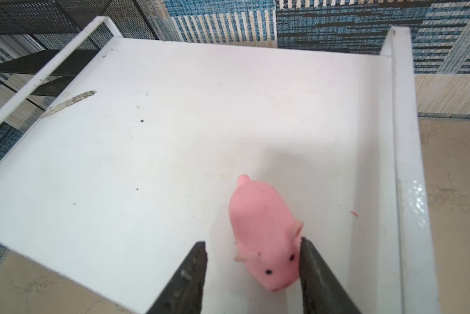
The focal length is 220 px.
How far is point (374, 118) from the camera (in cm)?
14.7
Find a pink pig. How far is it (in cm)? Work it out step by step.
Position in the image: (266, 226)
Opposite edges: (233, 231), (300, 236)
Apparent size = √((300 − 233)² + (236 − 231)²) = 67 px
True size ≈ 3.1 cm
Depth = focal length × true size / apparent size = 220 × 3.1 / 67 = 10.2 cm
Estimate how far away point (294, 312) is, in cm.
10.0
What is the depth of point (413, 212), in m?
0.093
